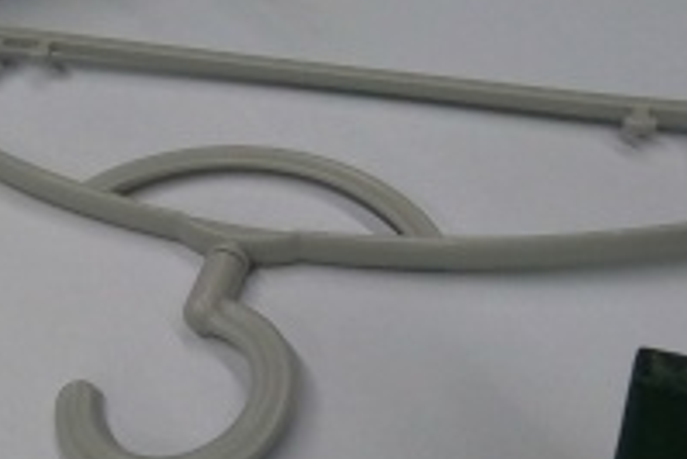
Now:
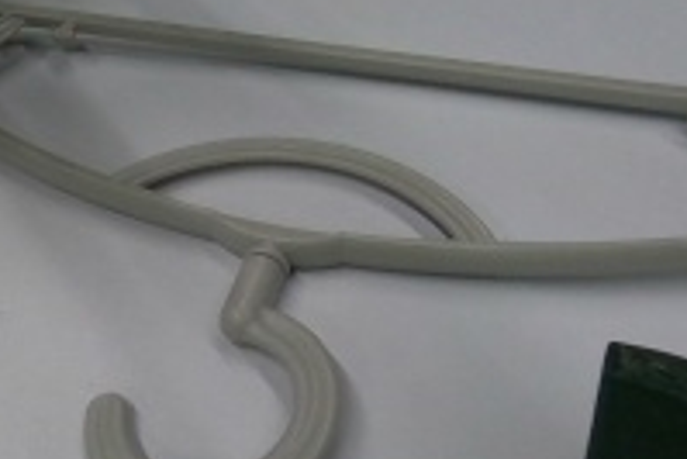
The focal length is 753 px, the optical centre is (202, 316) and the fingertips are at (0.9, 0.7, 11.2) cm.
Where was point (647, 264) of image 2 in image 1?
[583, 256]
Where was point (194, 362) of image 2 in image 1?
[159, 351]
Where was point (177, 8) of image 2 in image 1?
[148, 28]
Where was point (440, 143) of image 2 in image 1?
[393, 149]
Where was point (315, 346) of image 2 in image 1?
[273, 335]
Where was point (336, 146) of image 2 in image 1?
[296, 153]
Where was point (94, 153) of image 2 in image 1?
[68, 162]
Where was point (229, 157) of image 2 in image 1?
[195, 164]
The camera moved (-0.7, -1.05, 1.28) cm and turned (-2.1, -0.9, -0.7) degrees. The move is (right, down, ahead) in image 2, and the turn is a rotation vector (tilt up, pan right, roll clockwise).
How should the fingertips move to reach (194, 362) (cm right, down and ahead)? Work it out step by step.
Same point in image 1: (159, 351)
Lens distortion: small
Corrected for the turn = (159, 351) rotated by (2.1, 0.9, 0.7) degrees = (171, 323)
Parallax in y = 323 - 362 = -39 px
Pixels from centre = 323 - 316 = 7 px
Depth = (focal length * move down - pixels from centre * move ahead) / parallax = (753 * (-1.05) - 7 * 1.28) / (-39) = (-790.65 - 8.96) / (-39) = -799.61 / (-39) = 20.5 cm
Right of the camera = (x - centre x) * depth / focal length = (194 - 202) * 20.5 / 753 = -0.2 cm
Down from the camera = (y - centre y) * depth / focal length = (362 - 316) * 20.5 / 753 = 1.3 cm
Offset = (right, down, depth) - fingertips = (-0.2, 1.3, 20.5) - (0.9, 0.7, 11.2) = (-1.1, 0.6, 9.3) cm
Between the fingers? no
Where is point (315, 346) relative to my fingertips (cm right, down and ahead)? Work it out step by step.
Same point in image 1: (273, 335)
Lens distortion: small
Corrected for the turn = (273, 335) rotated by (2.1, 0.9, 0.7) degrees = (285, 308)
Parallax in y = 308 - 346 = -38 px
Pixels from centre = 308 - 316 = -8 px
Depth = (focal length * move down - pixels from centre * move ahead) / parallax = (753 * (-1.05) - (-8) * 1.28) / (-38) = (-790.65 - (-10.24)) / (-38) = -780.41 / (-38) = 20.5 cm
Right of the camera = (x - centre x) * depth / focal length = (315 - 202) * 20.5 / 753 = 3.1 cm
Down from the camera = (y - centre y) * depth / focal length = (346 - 316) * 20.5 / 753 = 0.8 cm
Offset = (right, down, depth) - fingertips = (3.1, 0.8, 20.5) - (0.9, 0.7, 11.2) = (2.2, 0.1, 9.3) cm
Between the fingers? no
